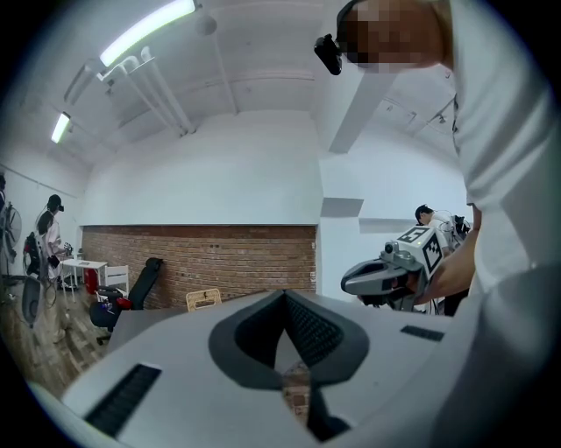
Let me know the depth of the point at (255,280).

1.29 m

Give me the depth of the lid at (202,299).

0.55 m

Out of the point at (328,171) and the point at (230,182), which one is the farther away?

the point at (230,182)

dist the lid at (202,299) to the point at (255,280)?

0.78 m

